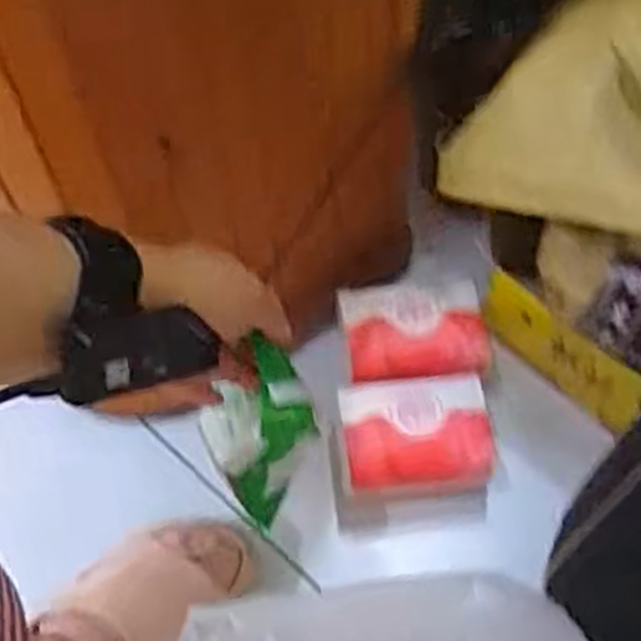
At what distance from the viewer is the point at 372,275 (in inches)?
32.59

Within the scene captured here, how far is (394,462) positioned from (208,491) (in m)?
0.175

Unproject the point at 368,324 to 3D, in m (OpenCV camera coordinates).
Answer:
(0.040, 0.004, 0.809)

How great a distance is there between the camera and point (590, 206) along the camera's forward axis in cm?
68.8

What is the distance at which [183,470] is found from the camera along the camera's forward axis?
820 millimetres

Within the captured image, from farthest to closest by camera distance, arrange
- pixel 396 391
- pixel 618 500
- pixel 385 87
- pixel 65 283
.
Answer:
pixel 396 391
pixel 385 87
pixel 618 500
pixel 65 283

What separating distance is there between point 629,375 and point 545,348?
0.237ft

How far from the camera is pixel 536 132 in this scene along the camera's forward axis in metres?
0.691

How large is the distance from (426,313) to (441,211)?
0.464 feet

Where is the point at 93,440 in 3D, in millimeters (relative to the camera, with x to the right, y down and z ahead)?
(-187, 99, 808)

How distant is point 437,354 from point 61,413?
0.313 metres

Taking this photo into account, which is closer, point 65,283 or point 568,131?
point 65,283

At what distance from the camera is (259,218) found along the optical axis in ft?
2.345

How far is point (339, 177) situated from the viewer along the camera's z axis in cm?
71.9

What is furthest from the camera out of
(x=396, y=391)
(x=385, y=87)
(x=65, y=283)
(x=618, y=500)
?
(x=396, y=391)

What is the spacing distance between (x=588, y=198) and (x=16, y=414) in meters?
0.470

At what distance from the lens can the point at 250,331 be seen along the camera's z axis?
0.557 meters

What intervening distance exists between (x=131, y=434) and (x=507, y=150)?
1.241 ft

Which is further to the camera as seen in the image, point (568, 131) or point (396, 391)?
point (396, 391)

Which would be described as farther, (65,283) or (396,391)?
(396,391)

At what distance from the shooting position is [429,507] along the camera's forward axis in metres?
0.792

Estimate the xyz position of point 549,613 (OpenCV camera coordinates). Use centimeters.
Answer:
(14.2, 18.1, 59.0)

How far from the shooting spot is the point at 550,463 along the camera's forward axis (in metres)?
0.818
